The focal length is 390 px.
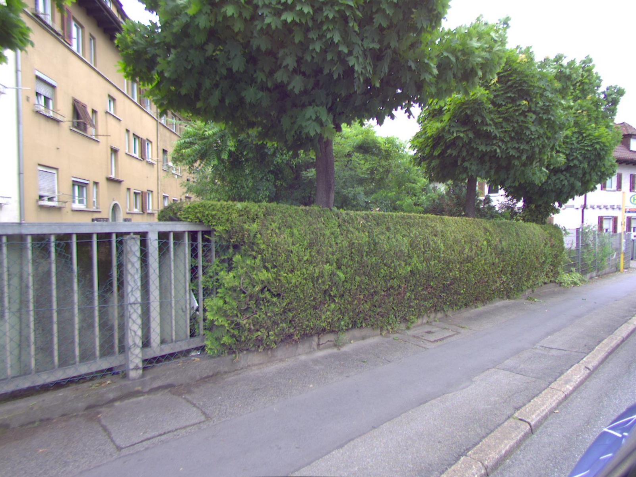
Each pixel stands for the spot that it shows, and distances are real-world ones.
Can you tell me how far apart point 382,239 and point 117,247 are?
3124 millimetres

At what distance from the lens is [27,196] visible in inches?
468

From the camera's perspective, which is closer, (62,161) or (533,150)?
(533,150)

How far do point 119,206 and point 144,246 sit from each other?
17.6m

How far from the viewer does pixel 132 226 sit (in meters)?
3.11

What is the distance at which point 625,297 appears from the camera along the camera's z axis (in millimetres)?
9662

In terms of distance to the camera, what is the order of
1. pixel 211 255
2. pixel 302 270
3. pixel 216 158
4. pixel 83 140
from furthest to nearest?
pixel 83 140 → pixel 216 158 → pixel 302 270 → pixel 211 255

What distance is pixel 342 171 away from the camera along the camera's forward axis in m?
12.4

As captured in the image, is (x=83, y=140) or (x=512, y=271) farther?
(x=83, y=140)

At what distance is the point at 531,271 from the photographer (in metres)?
9.04

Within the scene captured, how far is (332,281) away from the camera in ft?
14.5

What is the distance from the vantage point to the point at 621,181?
91.2 ft

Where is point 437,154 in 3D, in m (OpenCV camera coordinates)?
(2.26, -1.53, 7.62)

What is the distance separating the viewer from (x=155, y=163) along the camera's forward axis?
2460cm

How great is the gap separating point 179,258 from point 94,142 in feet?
51.8

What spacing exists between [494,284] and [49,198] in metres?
14.2

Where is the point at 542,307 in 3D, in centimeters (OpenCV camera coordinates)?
(422, 126, 764)

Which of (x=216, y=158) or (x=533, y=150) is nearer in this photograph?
(x=533, y=150)

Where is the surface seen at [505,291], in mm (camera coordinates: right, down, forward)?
(3871, 1063, 8349)

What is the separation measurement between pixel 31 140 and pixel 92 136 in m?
4.13

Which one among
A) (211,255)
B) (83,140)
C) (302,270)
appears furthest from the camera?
(83,140)

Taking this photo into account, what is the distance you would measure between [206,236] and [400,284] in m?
2.92

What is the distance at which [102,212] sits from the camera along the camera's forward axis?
56.2ft
